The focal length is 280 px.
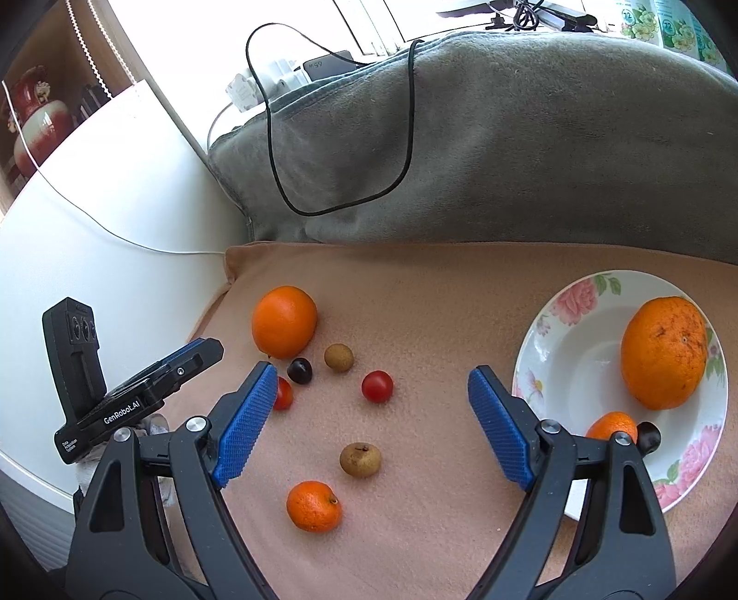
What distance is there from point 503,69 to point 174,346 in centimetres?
52.1

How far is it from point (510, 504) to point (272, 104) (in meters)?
0.376

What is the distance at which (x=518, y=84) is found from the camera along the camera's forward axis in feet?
0.410

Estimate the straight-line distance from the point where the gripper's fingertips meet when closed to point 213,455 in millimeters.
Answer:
83

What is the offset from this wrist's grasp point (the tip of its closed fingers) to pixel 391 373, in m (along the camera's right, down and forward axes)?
(0.016, 0.031, 0.101)

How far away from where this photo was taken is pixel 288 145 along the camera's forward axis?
0.816 ft

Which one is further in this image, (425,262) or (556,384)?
(425,262)

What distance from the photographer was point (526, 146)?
0.154m

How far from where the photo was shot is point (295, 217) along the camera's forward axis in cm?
38.6

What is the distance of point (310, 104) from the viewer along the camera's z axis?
20.2 cm

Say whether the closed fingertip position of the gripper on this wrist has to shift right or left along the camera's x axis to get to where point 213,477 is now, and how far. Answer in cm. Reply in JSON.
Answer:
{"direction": "left", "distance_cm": 4.2}

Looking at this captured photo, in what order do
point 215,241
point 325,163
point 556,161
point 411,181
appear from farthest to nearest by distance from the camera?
point 215,241 > point 325,163 > point 411,181 > point 556,161

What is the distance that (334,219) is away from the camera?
13.08 inches

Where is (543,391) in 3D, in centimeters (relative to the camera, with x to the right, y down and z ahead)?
(11.1, 6.4, 15.0)

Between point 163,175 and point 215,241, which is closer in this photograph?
point 163,175

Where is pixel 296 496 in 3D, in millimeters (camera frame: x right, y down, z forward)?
(-50, 138, 151)

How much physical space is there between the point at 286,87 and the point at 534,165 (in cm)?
25.3

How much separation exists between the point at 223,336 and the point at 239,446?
0.340 m

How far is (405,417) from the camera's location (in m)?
0.201

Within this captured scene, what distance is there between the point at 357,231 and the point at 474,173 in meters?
0.155

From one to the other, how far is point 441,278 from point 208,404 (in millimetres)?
312

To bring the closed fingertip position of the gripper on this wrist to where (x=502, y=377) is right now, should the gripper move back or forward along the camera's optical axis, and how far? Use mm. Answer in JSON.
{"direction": "forward", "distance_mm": 58}

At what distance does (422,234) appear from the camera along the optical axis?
27.1cm

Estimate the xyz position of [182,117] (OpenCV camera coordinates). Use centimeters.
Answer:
(-29.3, -27.2, 30.7)

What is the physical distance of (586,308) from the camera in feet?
0.544

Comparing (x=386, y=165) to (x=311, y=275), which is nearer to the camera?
(x=386, y=165)

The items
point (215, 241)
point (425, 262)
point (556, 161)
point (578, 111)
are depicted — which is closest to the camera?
point (578, 111)
